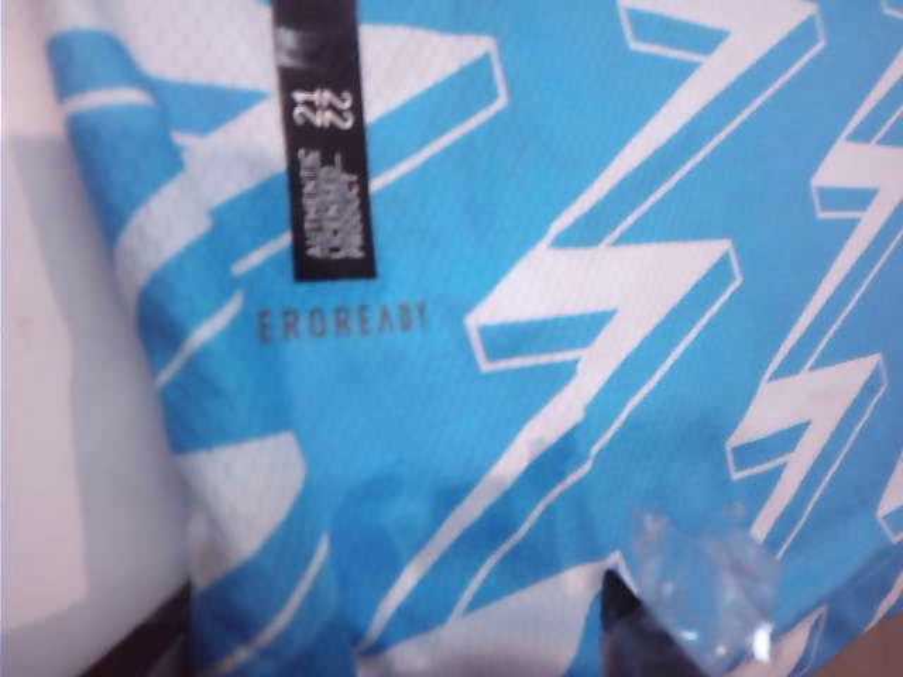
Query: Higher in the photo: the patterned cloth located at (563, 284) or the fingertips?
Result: the patterned cloth located at (563, 284)
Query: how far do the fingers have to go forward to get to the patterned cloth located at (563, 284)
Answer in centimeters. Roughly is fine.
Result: 7 cm
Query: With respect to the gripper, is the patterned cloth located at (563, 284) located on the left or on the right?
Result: right
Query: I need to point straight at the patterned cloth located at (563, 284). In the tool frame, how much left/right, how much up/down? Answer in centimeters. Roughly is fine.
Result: right by 3 cm, up by 2 cm
